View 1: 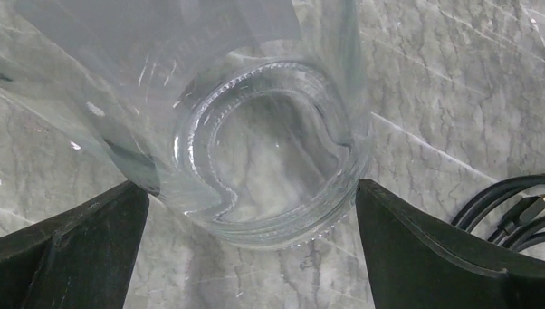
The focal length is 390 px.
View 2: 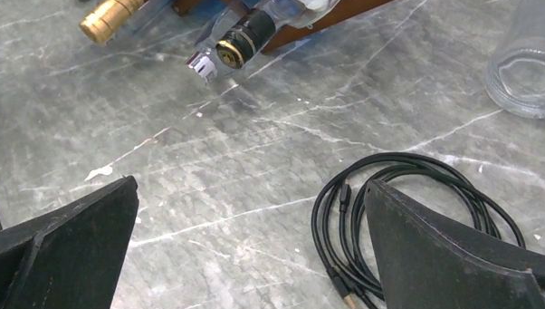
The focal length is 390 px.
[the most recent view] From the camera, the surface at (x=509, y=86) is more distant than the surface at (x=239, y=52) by 12 cm.
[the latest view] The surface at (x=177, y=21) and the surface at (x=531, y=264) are 57 cm apart.
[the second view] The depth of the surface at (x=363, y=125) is 44 cm.
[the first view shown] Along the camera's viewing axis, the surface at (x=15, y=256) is 8 cm out.
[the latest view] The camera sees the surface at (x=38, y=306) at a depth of 9 cm.
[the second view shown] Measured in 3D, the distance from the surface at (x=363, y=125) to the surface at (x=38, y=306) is 39 cm.
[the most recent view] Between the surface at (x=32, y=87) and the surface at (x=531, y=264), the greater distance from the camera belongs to the surface at (x=32, y=87).
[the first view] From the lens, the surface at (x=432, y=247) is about 8 cm away.
